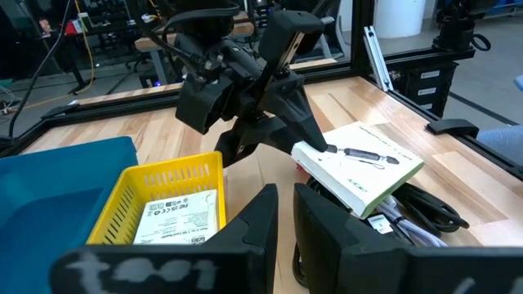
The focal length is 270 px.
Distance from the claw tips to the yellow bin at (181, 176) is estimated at 23 cm.
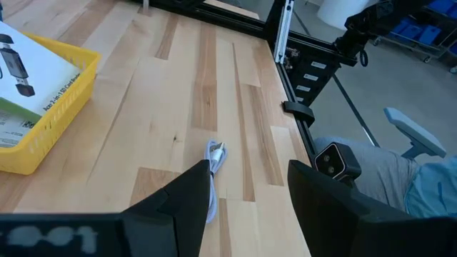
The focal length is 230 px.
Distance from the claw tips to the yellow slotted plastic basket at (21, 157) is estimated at 20 cm.
